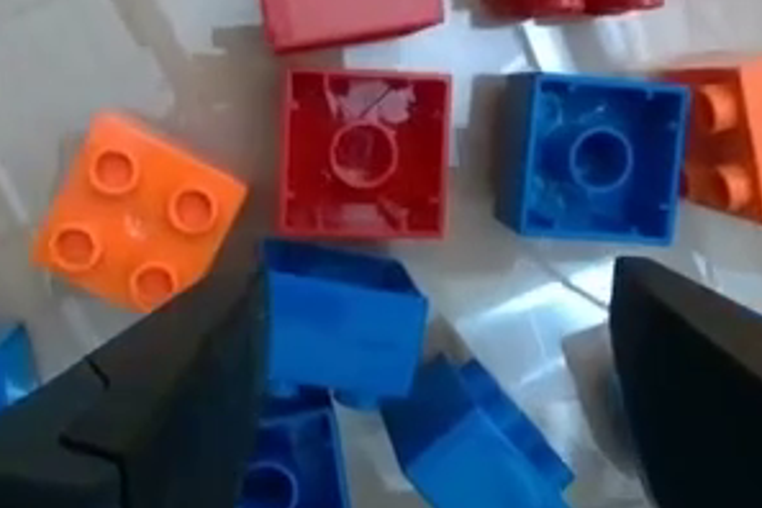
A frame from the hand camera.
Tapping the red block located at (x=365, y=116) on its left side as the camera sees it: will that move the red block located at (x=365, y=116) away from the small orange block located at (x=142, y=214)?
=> yes
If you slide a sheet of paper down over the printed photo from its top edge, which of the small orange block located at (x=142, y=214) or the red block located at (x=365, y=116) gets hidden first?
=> the red block
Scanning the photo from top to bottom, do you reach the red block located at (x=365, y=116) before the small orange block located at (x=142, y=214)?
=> yes
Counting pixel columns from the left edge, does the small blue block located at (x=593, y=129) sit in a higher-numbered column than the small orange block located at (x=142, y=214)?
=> yes
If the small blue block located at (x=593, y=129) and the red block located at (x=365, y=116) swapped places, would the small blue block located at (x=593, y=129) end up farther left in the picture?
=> yes
